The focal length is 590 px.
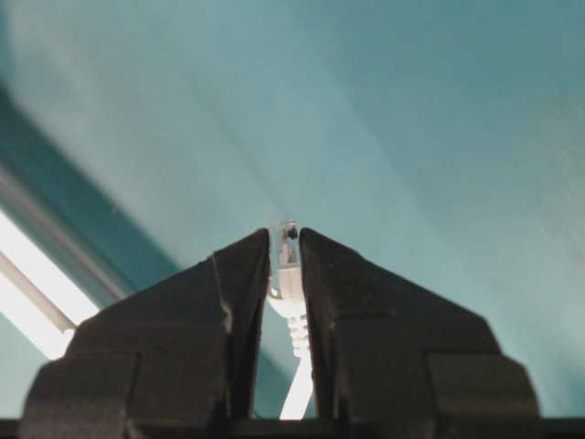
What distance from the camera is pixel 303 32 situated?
0.22 m

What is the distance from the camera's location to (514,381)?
7.4 centimetres

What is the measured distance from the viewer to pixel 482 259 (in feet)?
0.76

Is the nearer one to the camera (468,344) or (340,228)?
(468,344)

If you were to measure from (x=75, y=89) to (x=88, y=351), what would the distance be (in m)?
0.18

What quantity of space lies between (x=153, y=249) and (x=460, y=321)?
6.89 inches

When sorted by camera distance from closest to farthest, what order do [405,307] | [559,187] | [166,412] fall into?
[166,412] → [405,307] → [559,187]

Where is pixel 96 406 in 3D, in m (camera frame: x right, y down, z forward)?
(-0.022, 0.021, 0.069)

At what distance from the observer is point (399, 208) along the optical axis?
0.751 feet

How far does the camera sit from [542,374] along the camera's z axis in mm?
237

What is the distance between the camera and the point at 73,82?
23.1 centimetres

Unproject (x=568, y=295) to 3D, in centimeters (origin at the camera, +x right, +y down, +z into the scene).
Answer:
(10.8, 2.6, 22.9)

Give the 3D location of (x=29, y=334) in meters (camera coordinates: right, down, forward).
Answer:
(-0.099, 0.041, 0.228)

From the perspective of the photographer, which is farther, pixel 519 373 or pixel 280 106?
pixel 280 106

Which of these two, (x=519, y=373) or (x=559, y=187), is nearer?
(x=519, y=373)

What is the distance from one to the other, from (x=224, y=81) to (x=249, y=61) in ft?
0.04

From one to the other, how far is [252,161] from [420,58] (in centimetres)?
7.3

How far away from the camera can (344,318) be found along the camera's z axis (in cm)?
8.8

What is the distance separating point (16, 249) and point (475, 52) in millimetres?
183

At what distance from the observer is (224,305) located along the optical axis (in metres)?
0.09

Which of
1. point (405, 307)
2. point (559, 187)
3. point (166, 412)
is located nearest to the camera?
point (166, 412)

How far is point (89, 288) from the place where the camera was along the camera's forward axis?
0.22 meters
